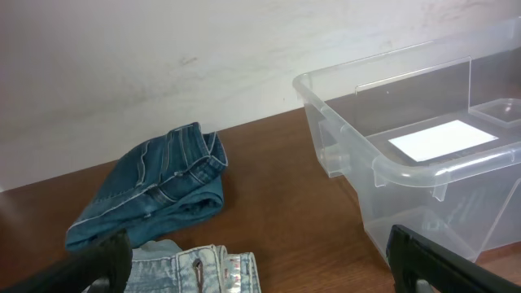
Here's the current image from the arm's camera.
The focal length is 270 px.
1. For a grab at the centre of this view, which way would the grab be too far relative to the container seen at (378, 98), right or left?
left
2. Scanning sideways across the image, starting from which edge, left or right, would the dark jeans seen at (159, 194) turn up sooner?
left
